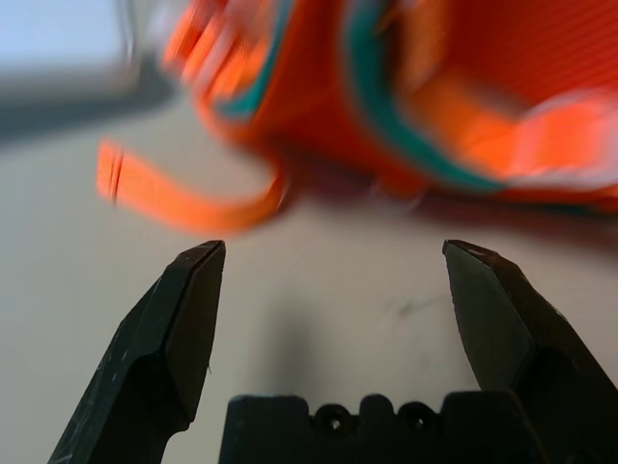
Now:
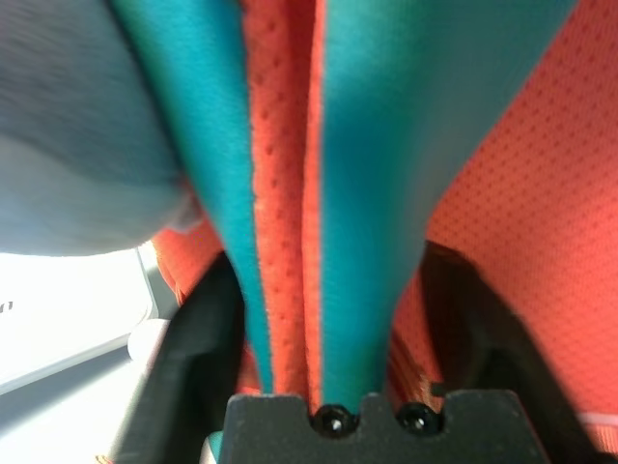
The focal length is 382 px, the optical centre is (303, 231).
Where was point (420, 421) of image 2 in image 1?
on the gripper
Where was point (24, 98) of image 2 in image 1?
out of view
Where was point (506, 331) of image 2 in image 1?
on the gripper
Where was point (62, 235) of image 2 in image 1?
out of view
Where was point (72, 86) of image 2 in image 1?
out of view
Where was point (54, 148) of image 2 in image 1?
out of view
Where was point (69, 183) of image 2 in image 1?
out of view
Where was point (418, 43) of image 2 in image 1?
out of view
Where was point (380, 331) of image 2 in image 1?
moved
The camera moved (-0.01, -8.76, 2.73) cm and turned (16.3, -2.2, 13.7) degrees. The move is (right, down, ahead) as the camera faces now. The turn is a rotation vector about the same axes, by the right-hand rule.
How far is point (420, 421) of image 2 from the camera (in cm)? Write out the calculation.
Same point in image 1: it moves with the camera, so can't triangulate
Depth ≈ 6.3 cm
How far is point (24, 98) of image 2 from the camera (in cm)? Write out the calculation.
Same point in image 1: out of view, so can't triangulate
Depth ≈ 6.0 cm
